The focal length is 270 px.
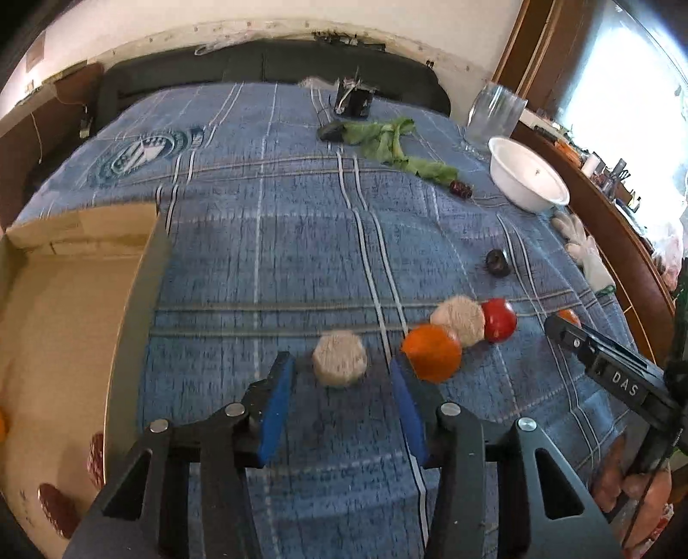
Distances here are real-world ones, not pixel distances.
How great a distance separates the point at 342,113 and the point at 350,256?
0.289 metres

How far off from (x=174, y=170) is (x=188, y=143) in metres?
0.070

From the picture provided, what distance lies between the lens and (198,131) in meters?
0.252

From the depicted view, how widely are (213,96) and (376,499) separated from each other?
1.847 feet

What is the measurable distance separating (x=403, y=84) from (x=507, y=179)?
1021 mm

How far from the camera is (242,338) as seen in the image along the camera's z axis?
5.09 inches

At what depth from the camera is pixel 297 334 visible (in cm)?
13.8

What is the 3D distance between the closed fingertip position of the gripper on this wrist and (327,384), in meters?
0.017

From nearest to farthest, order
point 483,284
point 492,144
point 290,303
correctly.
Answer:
point 290,303 < point 483,284 < point 492,144

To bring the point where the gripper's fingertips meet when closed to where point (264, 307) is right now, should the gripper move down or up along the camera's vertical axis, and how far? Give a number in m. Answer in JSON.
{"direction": "up", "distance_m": 0.025}

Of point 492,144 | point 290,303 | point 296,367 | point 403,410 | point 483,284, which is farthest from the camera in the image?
point 492,144

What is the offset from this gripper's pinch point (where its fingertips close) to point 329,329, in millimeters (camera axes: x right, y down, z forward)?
(-7, -13, 13)

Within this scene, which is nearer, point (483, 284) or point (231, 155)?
point (483, 284)

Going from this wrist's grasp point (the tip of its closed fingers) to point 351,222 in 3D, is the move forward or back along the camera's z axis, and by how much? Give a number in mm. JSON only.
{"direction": "forward", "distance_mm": 55}

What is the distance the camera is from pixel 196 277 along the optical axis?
0.468ft

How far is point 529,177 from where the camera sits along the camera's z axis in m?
0.325

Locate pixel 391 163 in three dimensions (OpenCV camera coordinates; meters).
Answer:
(0.052, -0.137, 0.261)

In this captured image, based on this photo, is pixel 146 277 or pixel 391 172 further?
pixel 391 172

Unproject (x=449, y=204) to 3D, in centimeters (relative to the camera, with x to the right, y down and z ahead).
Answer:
(9.8, -7.9, 22.2)

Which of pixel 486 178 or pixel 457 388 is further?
pixel 486 178

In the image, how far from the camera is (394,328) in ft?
0.499

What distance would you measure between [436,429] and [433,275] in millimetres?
132

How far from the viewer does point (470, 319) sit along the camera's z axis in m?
0.142

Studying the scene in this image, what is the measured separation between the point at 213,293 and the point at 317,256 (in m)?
0.070

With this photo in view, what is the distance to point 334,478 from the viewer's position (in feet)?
0.321

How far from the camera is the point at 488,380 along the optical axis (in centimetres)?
14.3

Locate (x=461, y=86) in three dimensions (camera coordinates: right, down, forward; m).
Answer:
(0.658, -1.127, 1.038)
